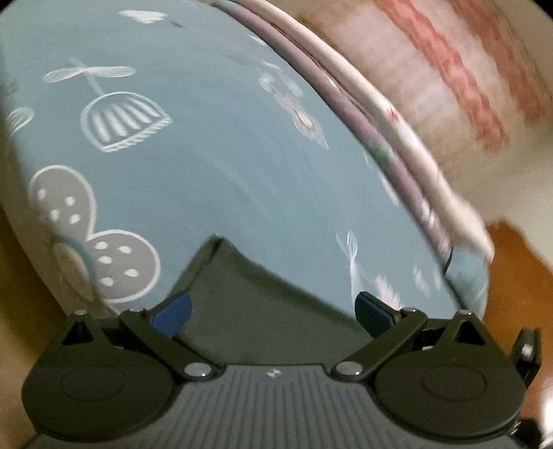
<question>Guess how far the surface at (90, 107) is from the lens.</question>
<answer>About 184 millimetres from the camera.</answer>
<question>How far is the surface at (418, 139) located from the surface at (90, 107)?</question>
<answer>I get 1113 millimetres.</answer>
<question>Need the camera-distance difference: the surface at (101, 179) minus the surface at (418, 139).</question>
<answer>Estimated -744 millimetres.</answer>
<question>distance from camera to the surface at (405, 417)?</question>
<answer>Roughly 39 millimetres from the viewpoint.</answer>
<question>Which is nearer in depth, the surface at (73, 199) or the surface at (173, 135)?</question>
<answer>The surface at (73, 199).</answer>
